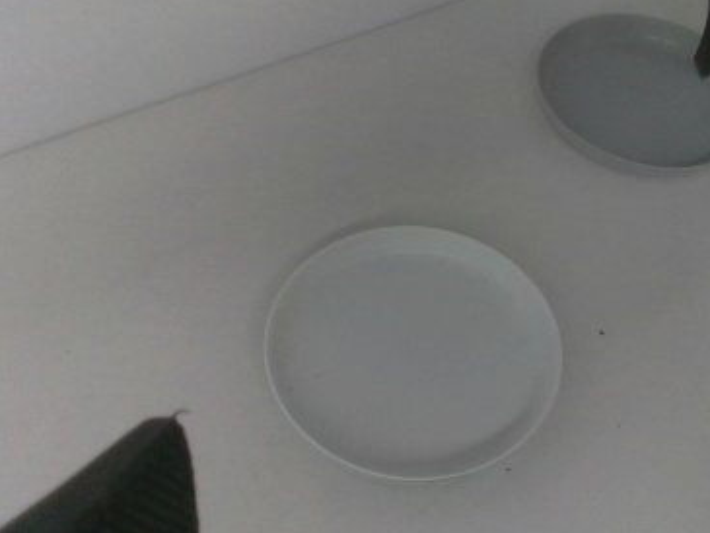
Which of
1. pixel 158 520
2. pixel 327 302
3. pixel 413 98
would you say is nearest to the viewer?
pixel 158 520

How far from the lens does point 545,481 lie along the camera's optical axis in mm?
532

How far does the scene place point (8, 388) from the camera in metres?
0.56

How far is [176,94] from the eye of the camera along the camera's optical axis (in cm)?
73.1

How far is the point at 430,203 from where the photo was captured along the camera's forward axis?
676 mm

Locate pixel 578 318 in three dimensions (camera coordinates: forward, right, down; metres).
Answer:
(0.607, 0.156, 0.036)

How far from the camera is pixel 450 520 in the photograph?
20.34 inches

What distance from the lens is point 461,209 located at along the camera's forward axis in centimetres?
67.3

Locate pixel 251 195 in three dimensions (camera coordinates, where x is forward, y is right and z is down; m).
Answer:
(0.673, -0.077, -0.054)

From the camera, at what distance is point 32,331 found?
59.1 cm

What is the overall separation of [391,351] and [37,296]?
0.24m

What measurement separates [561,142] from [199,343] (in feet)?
1.09

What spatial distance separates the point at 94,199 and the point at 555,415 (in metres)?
0.36

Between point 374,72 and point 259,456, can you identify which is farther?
point 374,72

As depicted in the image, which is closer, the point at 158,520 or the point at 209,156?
the point at 158,520

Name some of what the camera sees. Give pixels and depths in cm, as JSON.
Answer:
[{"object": "table", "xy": [47, 310], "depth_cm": 60.1}]

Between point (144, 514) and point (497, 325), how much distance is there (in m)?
0.51

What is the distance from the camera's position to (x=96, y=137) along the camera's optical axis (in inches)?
27.54
